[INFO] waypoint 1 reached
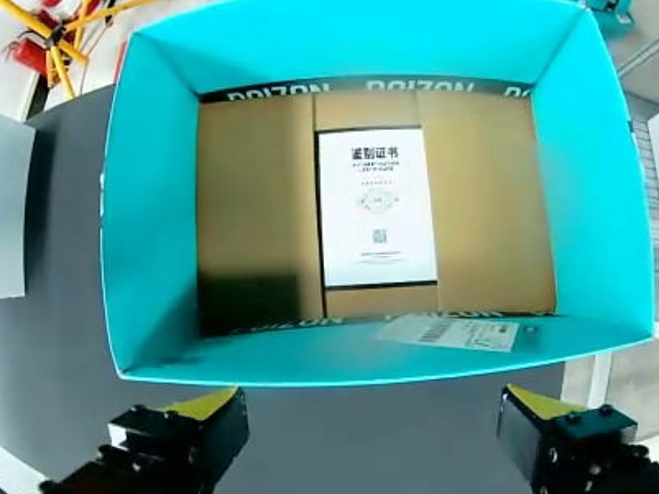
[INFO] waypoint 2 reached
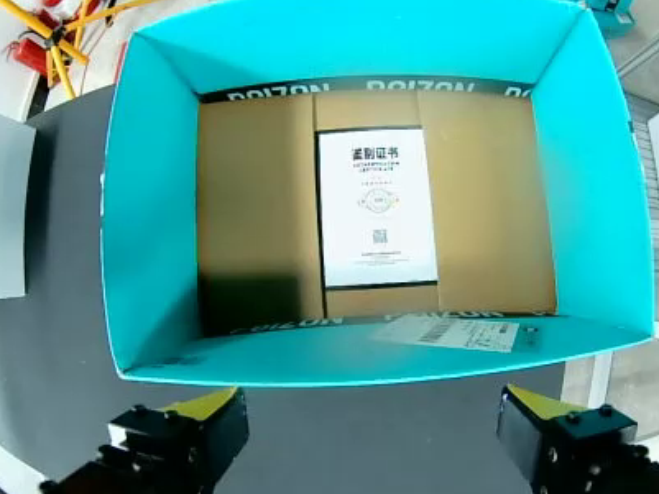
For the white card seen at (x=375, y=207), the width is 116 mm.
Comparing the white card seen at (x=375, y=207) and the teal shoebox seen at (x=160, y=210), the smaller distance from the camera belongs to the teal shoebox.
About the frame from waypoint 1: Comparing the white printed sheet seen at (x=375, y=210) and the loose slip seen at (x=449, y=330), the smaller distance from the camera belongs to the loose slip.
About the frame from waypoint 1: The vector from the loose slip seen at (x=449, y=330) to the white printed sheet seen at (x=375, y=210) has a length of 147 mm.
